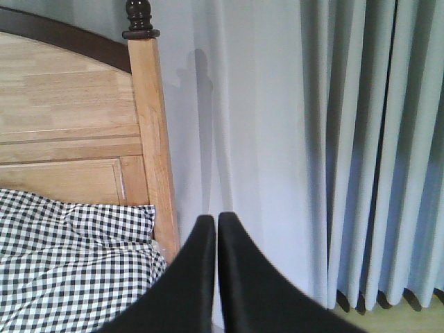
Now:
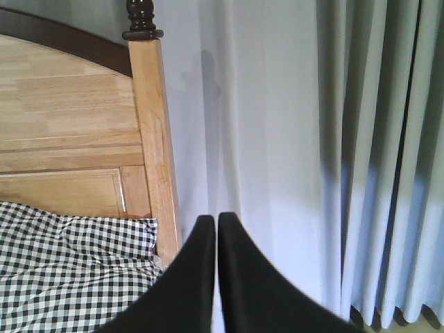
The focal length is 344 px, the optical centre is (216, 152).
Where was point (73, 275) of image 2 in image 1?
[77, 255]
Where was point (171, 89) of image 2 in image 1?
[166, 85]
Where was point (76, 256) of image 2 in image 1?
[80, 239]
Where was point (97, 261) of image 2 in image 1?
[99, 244]
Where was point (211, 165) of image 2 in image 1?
[205, 156]
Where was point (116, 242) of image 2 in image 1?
[117, 227]
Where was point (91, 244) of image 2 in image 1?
[94, 228]
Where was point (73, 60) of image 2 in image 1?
[76, 57]
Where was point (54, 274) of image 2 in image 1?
[60, 254]
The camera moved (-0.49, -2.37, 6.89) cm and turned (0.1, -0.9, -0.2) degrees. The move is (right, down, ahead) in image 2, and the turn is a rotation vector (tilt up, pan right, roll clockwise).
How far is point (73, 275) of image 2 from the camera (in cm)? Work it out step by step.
In image 1: (77, 255)
Lens distortion: small
Without the rotation = (77, 255) rotated by (-0.1, 0.9, 0.2) degrees = (83, 255)
Disparity in y = 255 − 275 = -20 px
Pixels from centre = 255 − 152 = 103 px
Depth = (focal length × move down − pixels from centre × move ahead) ÷ disparity = (344 × (-2.37) − 103 × 6.89) ÷ (-20) = (-815.28 − 709.67) ÷ (-20) = -1524.95 ÷ (-20) = 76.2 cm
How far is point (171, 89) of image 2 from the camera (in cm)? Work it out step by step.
In image 1: (166, 85)
Lens distortion: small
Without the rotation = (166, 85) rotated by (-0.1, 0.9, 0.2) degrees = (172, 86)
Disparity in y = 86 − 89 = -3 px, too small to triangulate
Depth by eye ≈ 93.9 cm
